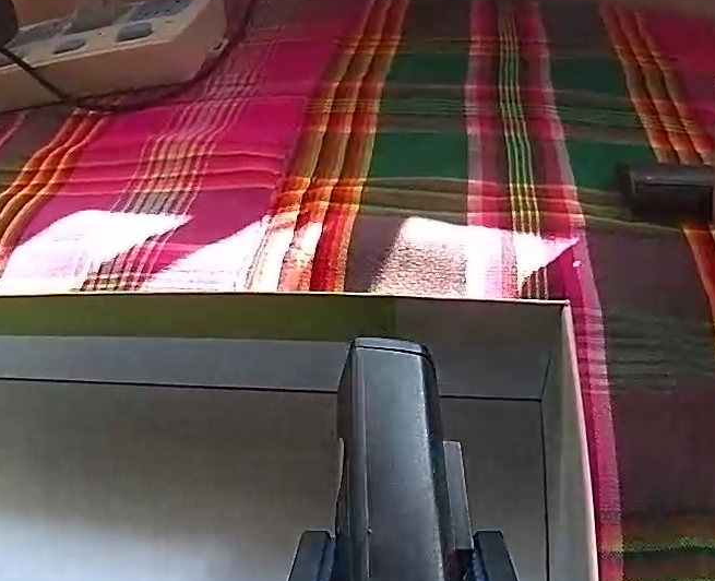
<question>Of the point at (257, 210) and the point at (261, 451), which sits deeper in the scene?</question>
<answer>the point at (257, 210)</answer>
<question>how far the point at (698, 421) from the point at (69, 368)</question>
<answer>roughly 0.171 metres</answer>
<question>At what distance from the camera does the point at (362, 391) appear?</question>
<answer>roughly 0.123 metres</answer>
